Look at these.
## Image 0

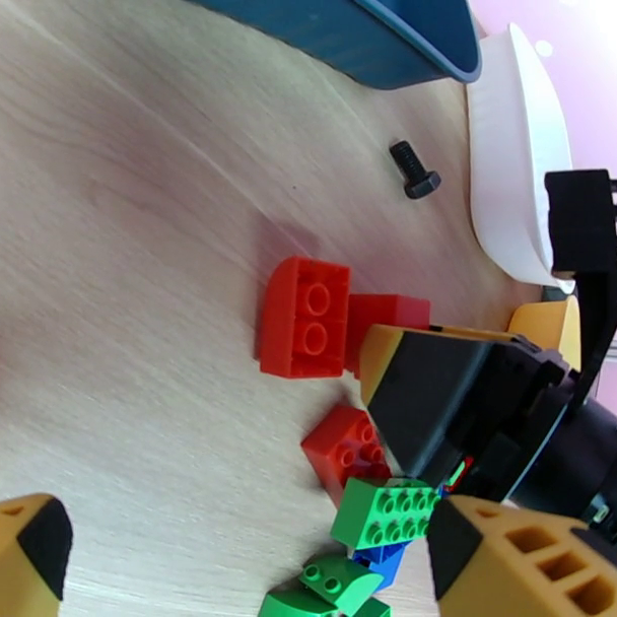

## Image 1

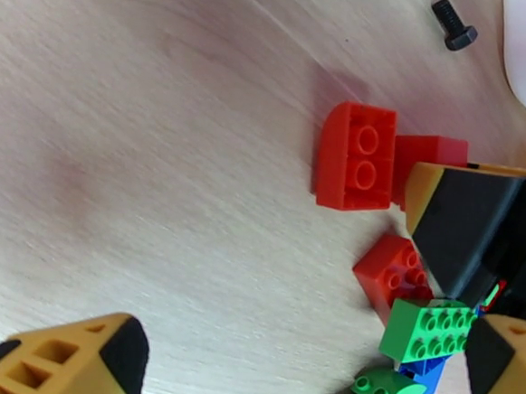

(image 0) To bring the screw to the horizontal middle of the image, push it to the left.
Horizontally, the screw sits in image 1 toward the right.
